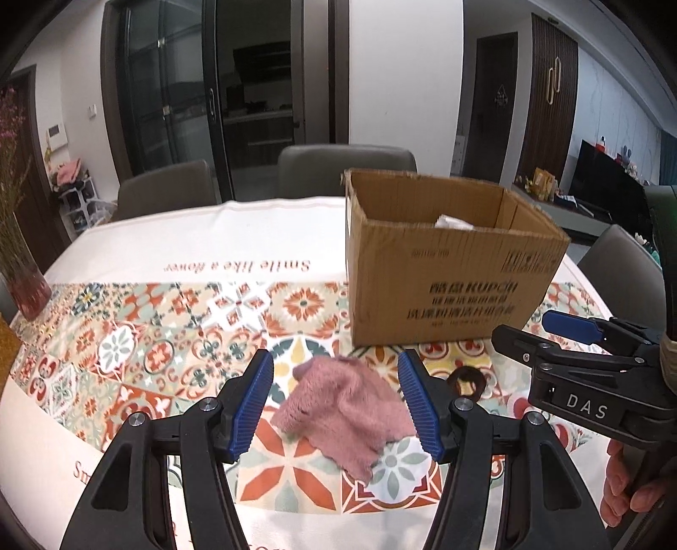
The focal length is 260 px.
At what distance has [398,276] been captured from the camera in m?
0.215

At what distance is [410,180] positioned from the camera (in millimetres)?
299

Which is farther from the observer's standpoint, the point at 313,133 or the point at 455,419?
the point at 313,133

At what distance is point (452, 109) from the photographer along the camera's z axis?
41.25 inches

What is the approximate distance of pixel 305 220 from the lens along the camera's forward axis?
0.515m

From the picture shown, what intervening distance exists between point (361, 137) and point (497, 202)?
1115 millimetres

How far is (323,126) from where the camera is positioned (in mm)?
1271

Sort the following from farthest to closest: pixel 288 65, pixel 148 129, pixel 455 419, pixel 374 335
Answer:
1. pixel 288 65
2. pixel 148 129
3. pixel 374 335
4. pixel 455 419

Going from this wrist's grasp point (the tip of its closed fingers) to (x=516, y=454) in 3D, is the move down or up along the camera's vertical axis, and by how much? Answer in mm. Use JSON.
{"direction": "down", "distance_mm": 20}

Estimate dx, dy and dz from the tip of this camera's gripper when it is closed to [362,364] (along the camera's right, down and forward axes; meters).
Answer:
(0.028, 0.044, 0.129)

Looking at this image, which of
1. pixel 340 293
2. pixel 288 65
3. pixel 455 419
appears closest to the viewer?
pixel 455 419

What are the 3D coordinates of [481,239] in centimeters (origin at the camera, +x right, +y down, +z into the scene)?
(12.1, -4.0, 18.9)

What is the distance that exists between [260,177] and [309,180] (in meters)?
2.567

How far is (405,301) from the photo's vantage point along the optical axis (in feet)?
0.771

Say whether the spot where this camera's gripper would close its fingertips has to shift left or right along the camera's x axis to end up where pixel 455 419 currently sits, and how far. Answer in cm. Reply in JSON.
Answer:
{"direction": "right", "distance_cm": 3.9}

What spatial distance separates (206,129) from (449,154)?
143.6 cm

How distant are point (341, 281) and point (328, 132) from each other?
1.244m

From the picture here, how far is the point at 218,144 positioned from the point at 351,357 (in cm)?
154.4

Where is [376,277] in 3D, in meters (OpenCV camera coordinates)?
(0.034, -0.009, 0.216)

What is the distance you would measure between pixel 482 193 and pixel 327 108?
1242 millimetres

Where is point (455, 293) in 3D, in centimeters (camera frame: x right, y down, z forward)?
(11.4, 0.5, 22.9)

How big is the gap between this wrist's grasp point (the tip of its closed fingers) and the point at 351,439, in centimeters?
12.0

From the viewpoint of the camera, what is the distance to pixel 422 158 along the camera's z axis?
126.2 centimetres

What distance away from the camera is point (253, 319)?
0.321m

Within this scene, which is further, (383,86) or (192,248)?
(383,86)

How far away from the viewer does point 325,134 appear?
4.249ft
